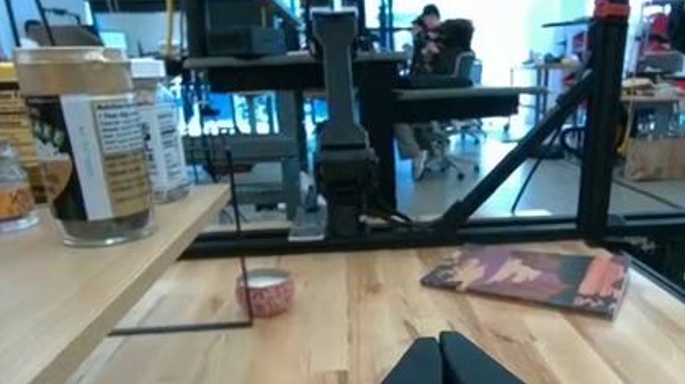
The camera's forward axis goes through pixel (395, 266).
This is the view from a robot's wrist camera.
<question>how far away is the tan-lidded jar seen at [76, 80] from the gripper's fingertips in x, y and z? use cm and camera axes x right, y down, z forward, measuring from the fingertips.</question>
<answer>-19.9, -12.9, 20.1</answer>
